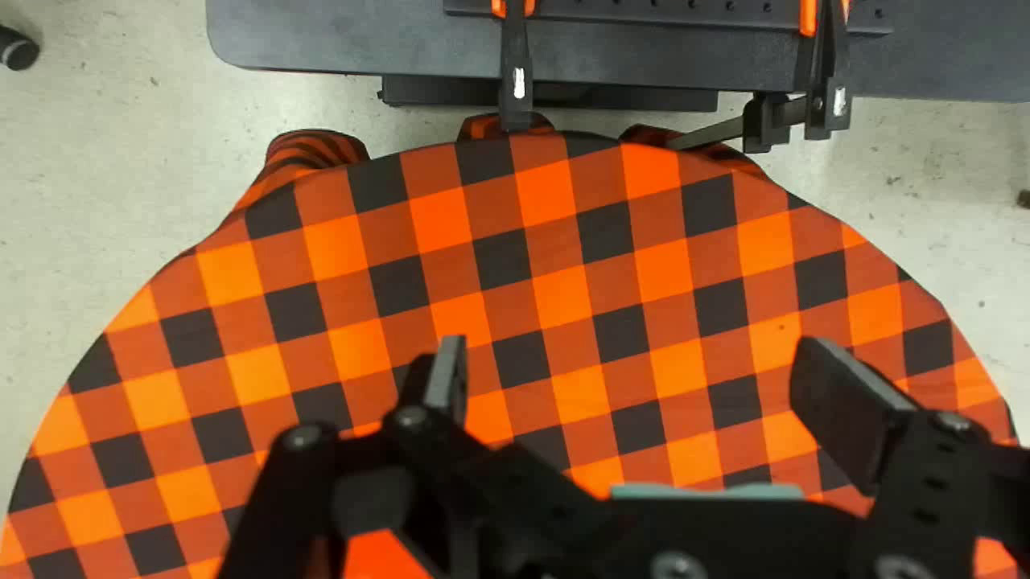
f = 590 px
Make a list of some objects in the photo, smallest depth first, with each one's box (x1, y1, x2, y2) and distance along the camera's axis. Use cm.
- black metal clamp: [499, 0, 534, 133]; 40.5 cm
- checkered tablecloth: [0, 118, 1012, 579]; 46.2 cm

